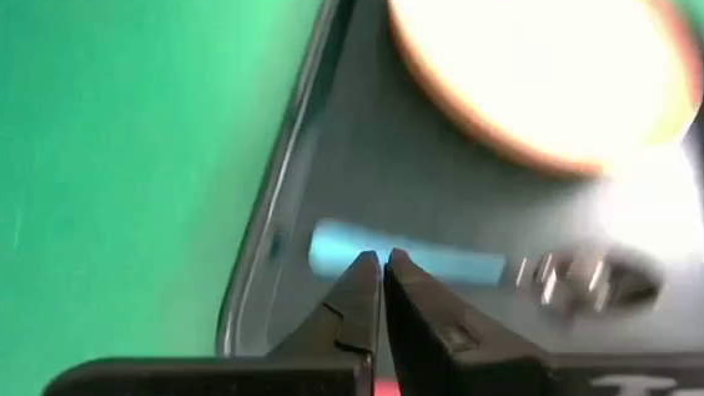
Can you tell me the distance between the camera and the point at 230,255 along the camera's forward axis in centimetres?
19.6

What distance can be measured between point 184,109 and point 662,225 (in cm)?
31.5

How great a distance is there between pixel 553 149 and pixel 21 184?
295 millimetres

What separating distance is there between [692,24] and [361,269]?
18.15 inches

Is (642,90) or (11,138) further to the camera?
(642,90)

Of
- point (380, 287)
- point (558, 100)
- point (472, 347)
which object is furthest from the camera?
point (558, 100)

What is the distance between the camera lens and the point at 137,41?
0.749 ft

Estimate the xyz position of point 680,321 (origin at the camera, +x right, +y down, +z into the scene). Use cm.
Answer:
(20.5, 7.7, 25.0)

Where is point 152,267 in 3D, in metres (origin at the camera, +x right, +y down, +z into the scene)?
(-0.092, 0.032, 0.186)

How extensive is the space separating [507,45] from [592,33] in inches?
3.32

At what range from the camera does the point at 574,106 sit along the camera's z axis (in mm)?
283

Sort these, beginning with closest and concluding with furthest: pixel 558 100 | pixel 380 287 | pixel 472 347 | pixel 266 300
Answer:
pixel 472 347 < pixel 380 287 < pixel 266 300 < pixel 558 100

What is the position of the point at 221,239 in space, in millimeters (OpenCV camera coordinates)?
(-64, 20, 198)

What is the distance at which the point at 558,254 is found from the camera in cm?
24.4

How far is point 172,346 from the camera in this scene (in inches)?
6.77

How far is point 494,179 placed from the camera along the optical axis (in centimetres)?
25.2

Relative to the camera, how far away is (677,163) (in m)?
0.300

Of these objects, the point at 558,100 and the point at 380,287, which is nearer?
the point at 380,287

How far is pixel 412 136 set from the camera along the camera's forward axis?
0.248 meters

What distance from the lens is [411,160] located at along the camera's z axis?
24.2cm

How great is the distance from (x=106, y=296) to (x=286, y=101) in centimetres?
13.6

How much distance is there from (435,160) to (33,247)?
0.209m
